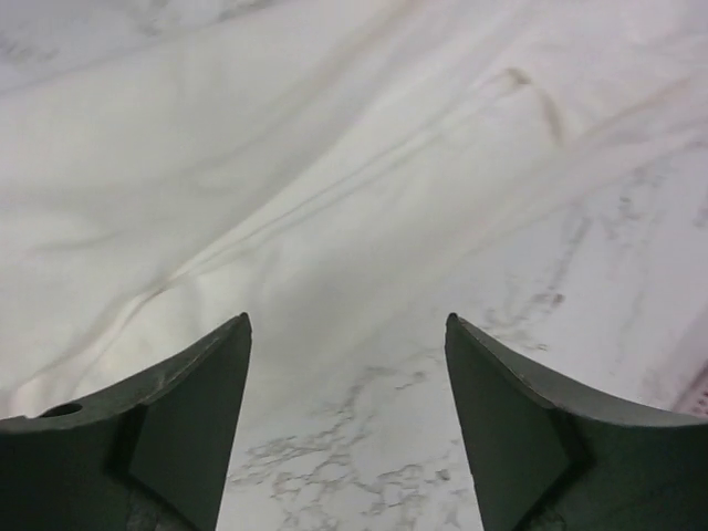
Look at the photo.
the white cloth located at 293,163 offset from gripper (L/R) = left 3.1 centimetres
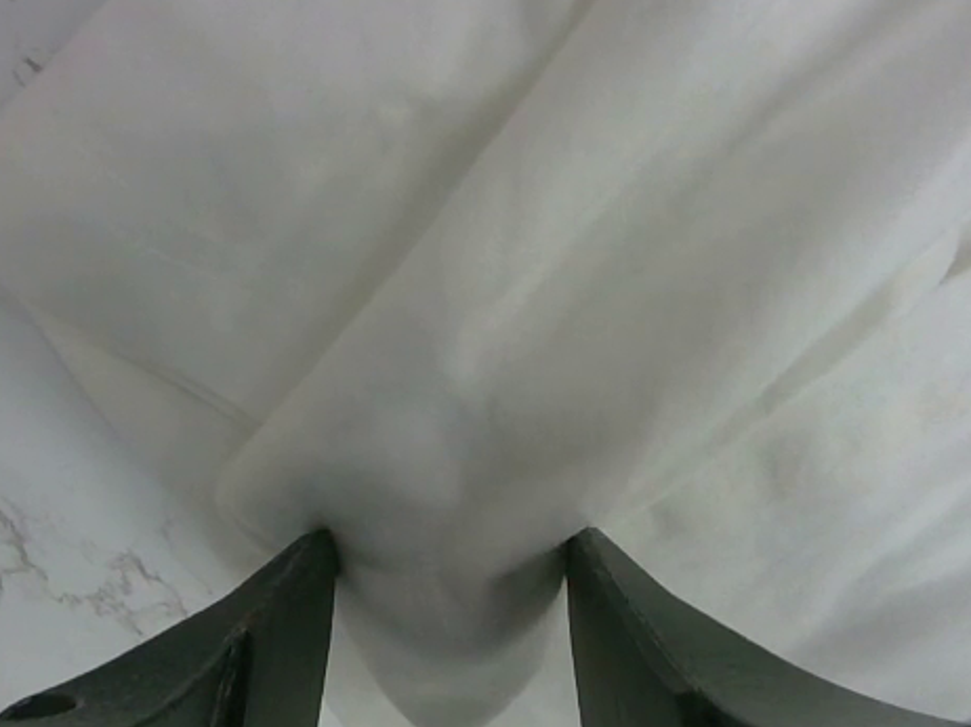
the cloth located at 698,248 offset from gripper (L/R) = right 4.1 centimetres
